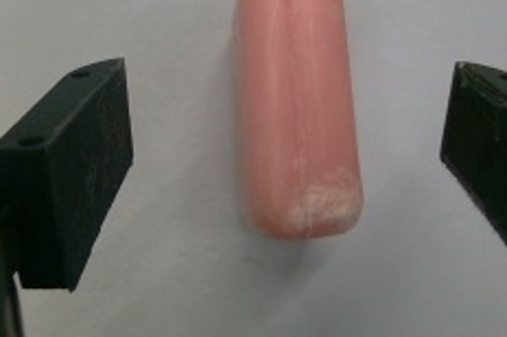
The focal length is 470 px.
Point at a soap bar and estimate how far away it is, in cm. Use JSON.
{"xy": [298, 138], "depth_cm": 11.9}
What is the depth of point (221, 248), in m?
0.16
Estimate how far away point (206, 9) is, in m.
0.18
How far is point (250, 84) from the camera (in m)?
0.13
